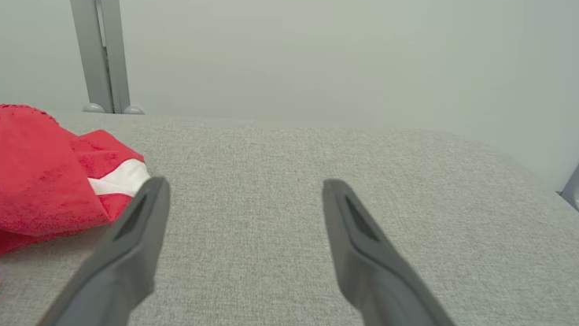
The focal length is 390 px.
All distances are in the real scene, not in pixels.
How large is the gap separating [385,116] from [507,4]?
0.855 ft

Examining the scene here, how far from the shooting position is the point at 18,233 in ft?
0.689

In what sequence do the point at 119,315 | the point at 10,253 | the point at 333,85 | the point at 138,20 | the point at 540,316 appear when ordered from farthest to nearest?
the point at 333,85
the point at 138,20
the point at 540,316
the point at 10,253
the point at 119,315

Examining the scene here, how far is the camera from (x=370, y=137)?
0.417 meters

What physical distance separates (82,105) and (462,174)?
628mm

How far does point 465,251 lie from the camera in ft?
0.935

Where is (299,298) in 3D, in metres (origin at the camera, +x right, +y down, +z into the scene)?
(0.005, 0.077, 0.225)

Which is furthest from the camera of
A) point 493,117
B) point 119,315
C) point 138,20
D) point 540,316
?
point 493,117

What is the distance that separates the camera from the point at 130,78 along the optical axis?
0.663 m

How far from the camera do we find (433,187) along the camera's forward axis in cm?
34.8

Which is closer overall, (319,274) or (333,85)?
(319,274)

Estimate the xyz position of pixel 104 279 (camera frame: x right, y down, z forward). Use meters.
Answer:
(-0.036, 0.023, 0.071)

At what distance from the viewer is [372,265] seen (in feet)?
0.267

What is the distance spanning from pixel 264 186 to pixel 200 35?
1.389ft

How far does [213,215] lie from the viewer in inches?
10.58

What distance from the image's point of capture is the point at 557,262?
29.5 cm

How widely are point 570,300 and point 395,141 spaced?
0.199m

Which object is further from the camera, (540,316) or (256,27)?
(256,27)

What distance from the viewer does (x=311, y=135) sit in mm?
401

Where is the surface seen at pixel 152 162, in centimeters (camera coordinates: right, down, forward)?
(-11.5, 0.0, 31.4)

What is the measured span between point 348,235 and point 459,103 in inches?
29.72

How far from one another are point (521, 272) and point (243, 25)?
0.521 m

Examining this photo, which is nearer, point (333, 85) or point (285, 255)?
point (285, 255)
